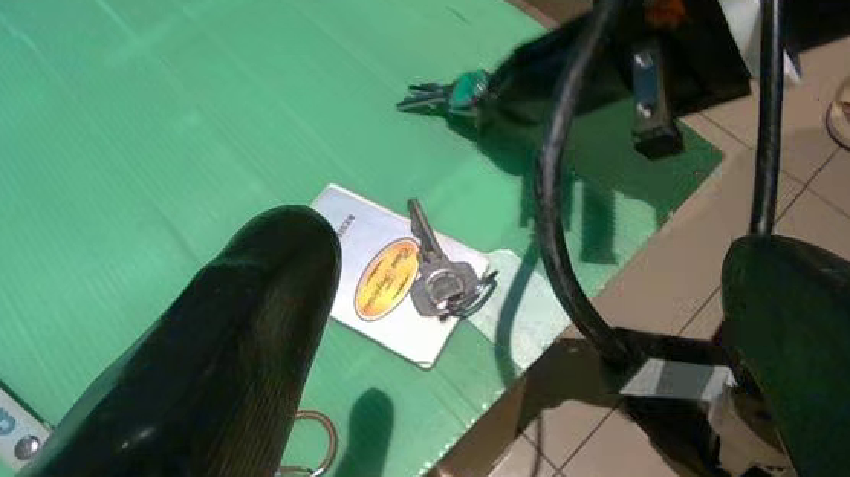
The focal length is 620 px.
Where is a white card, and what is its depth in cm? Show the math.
Position in the image: (390, 274)
Edge pixels: (349, 327), (409, 220)
Apparent size = sqrt((409 - 349)**2 + (327 - 220)**2) = 123 px
Real size ~ 4.9 cm
Distance from the camera = focal length * real size / apparent size = 620 * 4.9 / 123 = 24.7 cm
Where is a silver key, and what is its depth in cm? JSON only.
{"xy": [430, 265], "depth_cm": 25.1}
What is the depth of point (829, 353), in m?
0.076
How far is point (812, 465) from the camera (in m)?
0.078
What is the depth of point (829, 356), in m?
0.076
